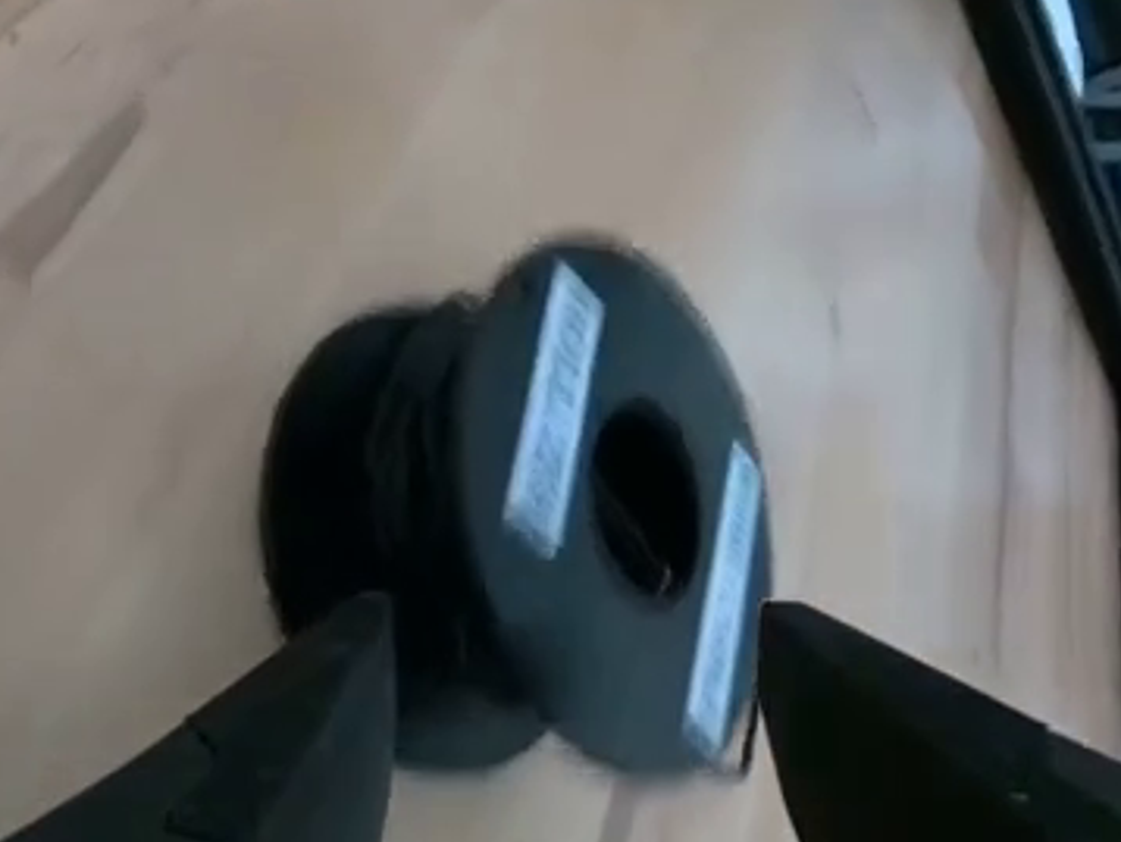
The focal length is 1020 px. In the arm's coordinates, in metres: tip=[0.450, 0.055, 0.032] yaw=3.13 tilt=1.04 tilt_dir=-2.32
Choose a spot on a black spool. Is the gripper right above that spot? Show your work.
Black spool: pixel (562, 508)
Going straight down, the gripper lands at: (576, 638)
Gap right in the picture ~ -0.003 m
Gap up in the picture ~ 0.013 m
Picture right, in the arm's axes = (cos(yaw), sin(yaw)) = (cos(3.13), sin(3.13)) = (-1.000, 0.012)
Picture up, in the arm's axes = (-sin(yaw), cos(yaw)) = (-0.012, -1.000)
Move = gap right * picture right + gap up * picture up = -0.003 * (-1.000, 0.012) + 0.013 * (-0.012, -1.000) = (0.003, -0.013) m
Target = tip + move = (0.450, 0.055) + (0.003, -0.013) = (0.453, 0.042) m
Length of the move = sqrt(0.003**2 + (-0.013)**2) = 0.013 m
Lined up (within 0.02 m)? 0.013 < 0.02, so yes
